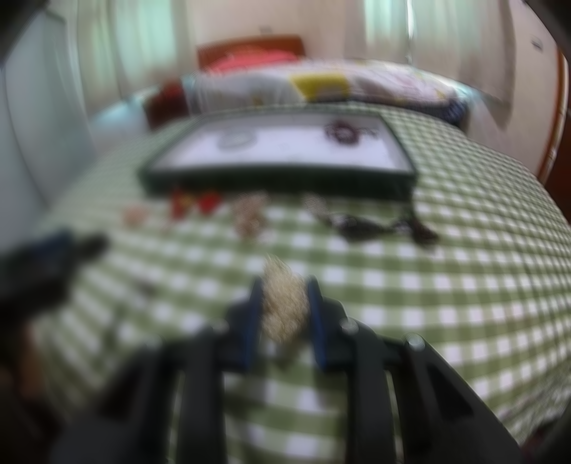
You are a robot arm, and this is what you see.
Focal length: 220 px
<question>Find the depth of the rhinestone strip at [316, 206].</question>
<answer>Approximately 0.195m.</answer>
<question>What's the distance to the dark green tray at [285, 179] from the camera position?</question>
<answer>0.207m or so.</answer>
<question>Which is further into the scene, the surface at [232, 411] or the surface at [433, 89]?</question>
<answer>The surface at [433, 89], by depth.</answer>
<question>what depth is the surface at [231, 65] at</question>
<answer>It's about 1.648m away.</answer>
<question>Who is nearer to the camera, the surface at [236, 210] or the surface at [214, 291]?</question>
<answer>The surface at [214, 291] sits closer.</answer>
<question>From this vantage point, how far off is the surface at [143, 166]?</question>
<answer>Roughly 0.247m.</answer>
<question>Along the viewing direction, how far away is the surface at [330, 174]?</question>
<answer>It's roughly 0.193m from the lens.</answer>
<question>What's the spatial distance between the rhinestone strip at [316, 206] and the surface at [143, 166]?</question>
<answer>Just about 0.237m.</answer>
